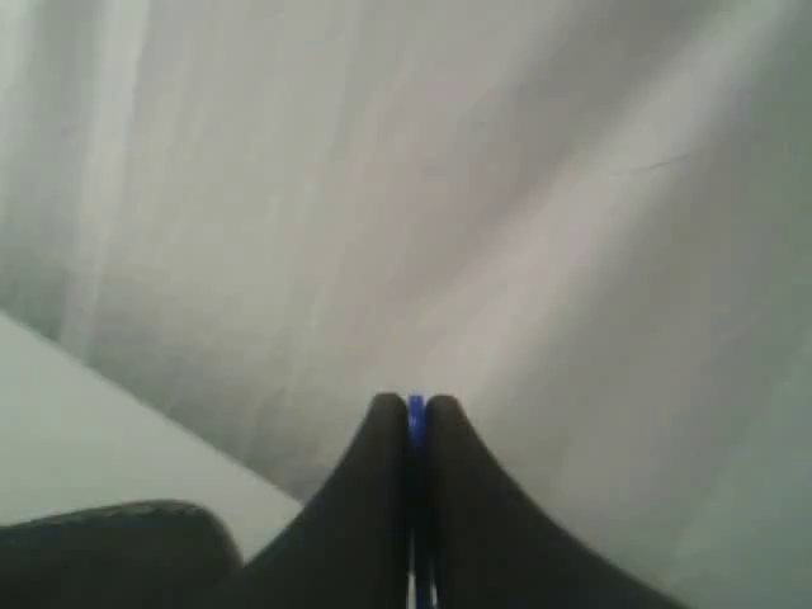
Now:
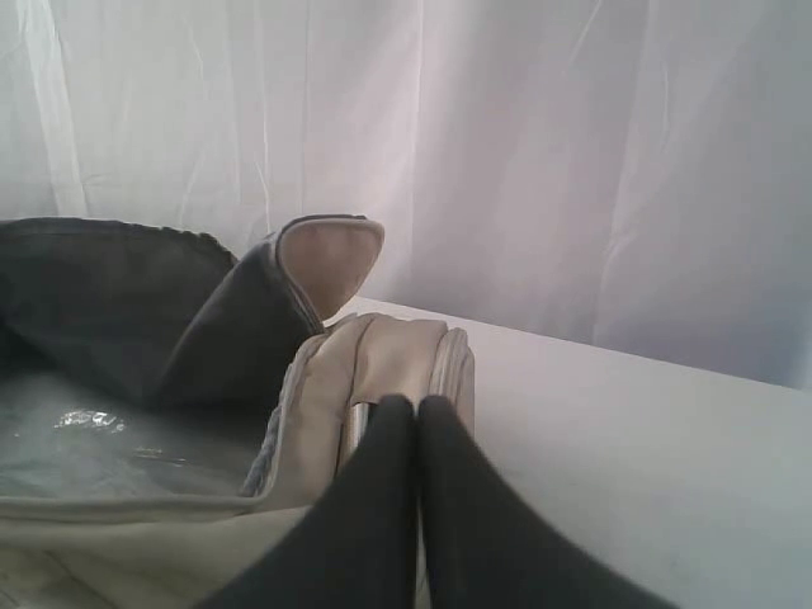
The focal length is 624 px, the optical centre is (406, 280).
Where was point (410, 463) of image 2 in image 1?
on the gripper
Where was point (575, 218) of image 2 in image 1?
[637, 517]
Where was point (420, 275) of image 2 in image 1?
hidden
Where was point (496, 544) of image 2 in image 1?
on the gripper
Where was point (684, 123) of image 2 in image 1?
[795, 464]
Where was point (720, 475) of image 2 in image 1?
out of view
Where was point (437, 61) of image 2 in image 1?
[521, 307]
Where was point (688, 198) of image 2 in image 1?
[776, 541]
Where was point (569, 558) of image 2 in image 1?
on the gripper
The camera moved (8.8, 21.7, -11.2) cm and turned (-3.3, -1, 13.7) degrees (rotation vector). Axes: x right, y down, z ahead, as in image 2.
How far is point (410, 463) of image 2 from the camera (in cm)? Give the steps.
Same point in image 1: it moves with the camera, so can't triangulate
Estimated depth ≈ 9.3 cm
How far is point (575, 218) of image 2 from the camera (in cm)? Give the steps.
Same point in image 1: (637, 517)
Lens distortion: small
Without the rotation = (637, 517) rotated by (3.3, 1, -13.7) degrees = (690, 417)
Parallax in y = 417 - 218 = 199 px
Pixels from centre = 417 - 280 = 137 px
Depth = (focal length * move down - pixels from centre * move ahead) / parallax = (624 * 21.7 - 137 * (-11.2)) / 199 = (13540.8 - (-1534.4)) / 199 = 15075.2 / 199 = 75.8 cm
